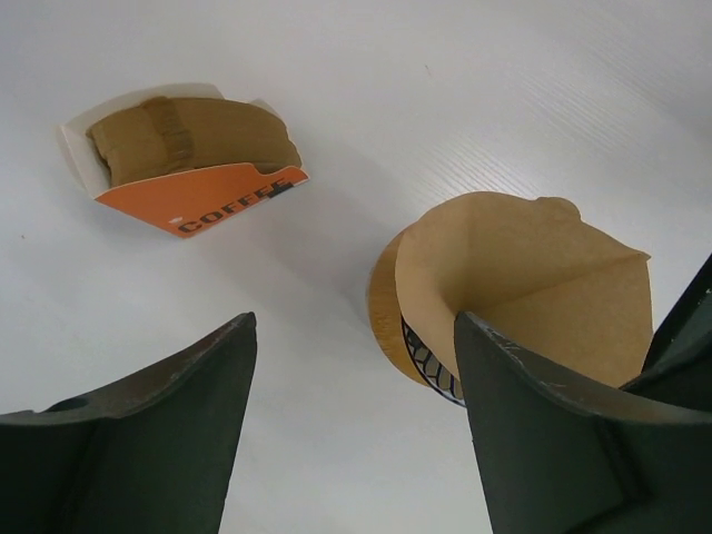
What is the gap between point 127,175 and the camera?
0.927 feet

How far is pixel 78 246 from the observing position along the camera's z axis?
1.296 ft

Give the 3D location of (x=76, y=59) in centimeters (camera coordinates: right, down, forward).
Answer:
(-26.2, -19.5, 39.7)

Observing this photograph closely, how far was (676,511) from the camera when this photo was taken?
0.166ft

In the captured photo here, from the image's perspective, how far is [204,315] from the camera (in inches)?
15.58

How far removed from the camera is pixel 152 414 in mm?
75

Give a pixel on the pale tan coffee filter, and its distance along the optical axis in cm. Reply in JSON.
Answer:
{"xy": [523, 279], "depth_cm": 21.1}

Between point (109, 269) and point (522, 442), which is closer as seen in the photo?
point (522, 442)

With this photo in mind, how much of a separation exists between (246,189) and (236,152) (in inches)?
1.63

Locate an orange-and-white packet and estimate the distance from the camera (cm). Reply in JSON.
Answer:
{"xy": [184, 197], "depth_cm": 31.1}

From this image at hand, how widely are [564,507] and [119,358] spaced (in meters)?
0.411

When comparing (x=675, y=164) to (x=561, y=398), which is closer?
(x=561, y=398)

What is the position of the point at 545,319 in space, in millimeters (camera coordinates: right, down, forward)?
(90, 24, 210)

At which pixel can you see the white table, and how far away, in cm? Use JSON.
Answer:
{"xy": [501, 100], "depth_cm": 40.0}

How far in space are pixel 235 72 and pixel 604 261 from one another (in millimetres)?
354

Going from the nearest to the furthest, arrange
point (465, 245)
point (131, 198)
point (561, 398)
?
1. point (561, 398)
2. point (465, 245)
3. point (131, 198)

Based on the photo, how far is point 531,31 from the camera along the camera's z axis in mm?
400

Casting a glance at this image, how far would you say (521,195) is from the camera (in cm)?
39.9

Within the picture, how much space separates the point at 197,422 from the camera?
0.095 metres

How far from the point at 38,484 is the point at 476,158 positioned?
398mm

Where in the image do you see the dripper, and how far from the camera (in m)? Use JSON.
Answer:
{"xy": [388, 317], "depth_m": 0.294}
